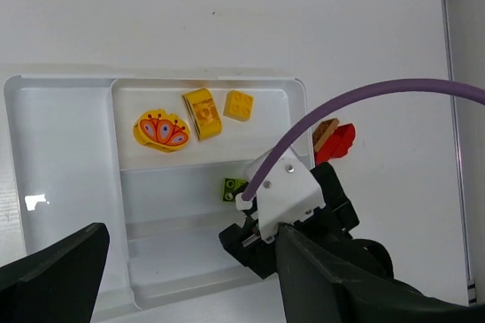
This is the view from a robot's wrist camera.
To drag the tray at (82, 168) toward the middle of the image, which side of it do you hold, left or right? right
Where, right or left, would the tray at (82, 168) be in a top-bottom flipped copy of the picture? left
